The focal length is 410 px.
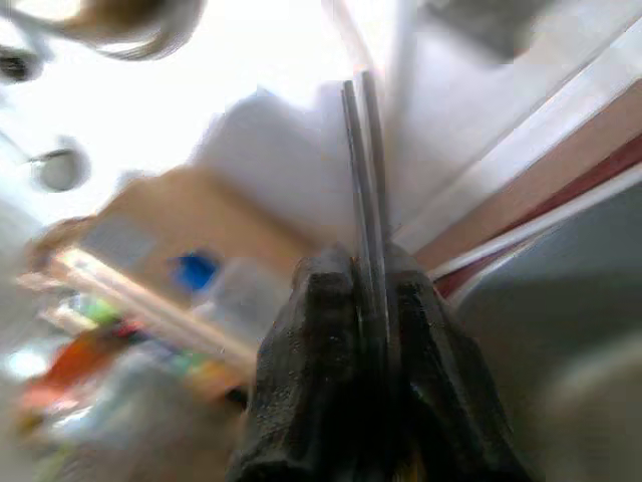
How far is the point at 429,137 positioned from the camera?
1.194ft

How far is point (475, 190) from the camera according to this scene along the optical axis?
0.381 m

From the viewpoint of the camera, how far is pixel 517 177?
36.0cm

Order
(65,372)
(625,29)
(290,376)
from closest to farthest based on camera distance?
(290,376), (625,29), (65,372)

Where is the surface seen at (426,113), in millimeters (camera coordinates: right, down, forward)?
(95, -107, 353)

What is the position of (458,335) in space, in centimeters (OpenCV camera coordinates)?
(2.3, 1.6, 6.6)

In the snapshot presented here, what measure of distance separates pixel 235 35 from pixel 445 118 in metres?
0.206

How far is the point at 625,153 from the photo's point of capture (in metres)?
0.261

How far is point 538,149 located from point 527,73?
65mm

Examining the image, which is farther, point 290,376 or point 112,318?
point 112,318

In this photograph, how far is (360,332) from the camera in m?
0.067

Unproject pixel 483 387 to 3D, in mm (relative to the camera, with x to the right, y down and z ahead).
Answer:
(25, 23, 60)

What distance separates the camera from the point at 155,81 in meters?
0.427

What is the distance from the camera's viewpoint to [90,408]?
0.370 m

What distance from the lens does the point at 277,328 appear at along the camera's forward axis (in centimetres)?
7.1

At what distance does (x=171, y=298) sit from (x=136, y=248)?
2.09 inches

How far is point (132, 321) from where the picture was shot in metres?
0.370

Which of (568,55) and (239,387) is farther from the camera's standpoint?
(239,387)

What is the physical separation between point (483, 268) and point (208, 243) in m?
0.246

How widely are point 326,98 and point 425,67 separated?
9.2 cm

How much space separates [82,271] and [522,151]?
392mm

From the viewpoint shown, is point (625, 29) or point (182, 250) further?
point (182, 250)

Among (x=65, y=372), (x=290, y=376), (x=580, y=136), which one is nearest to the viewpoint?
(x=290, y=376)
